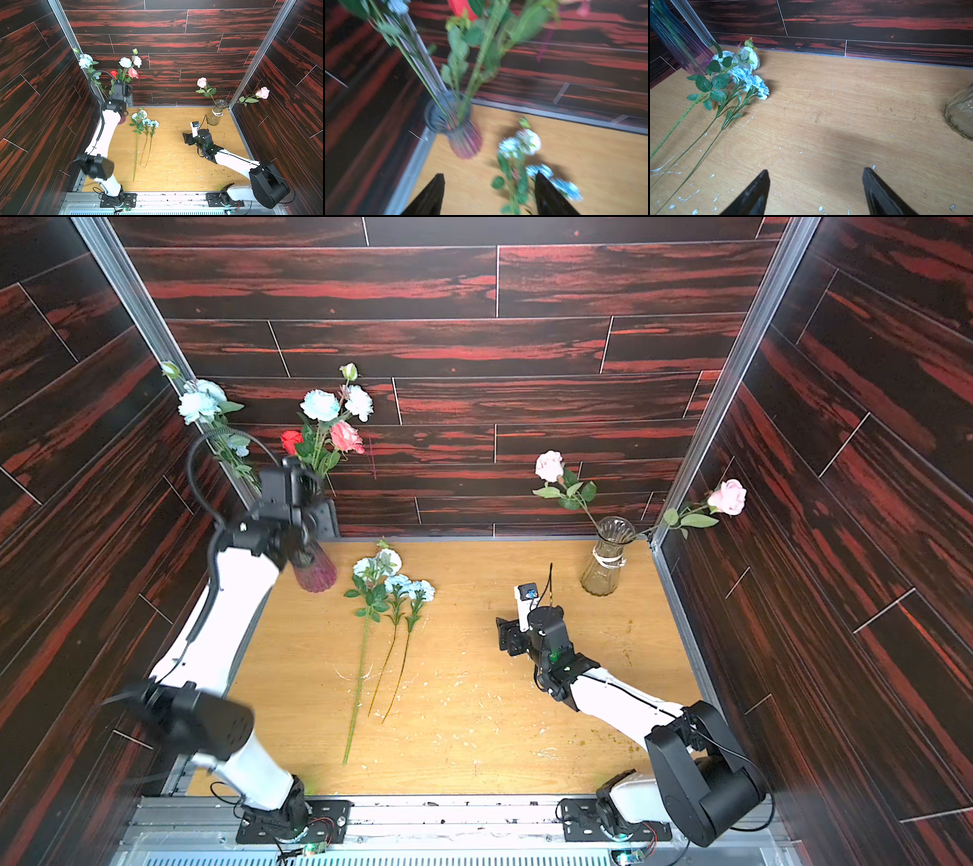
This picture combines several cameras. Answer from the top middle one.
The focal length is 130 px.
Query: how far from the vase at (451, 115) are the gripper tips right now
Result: 0.214 meters
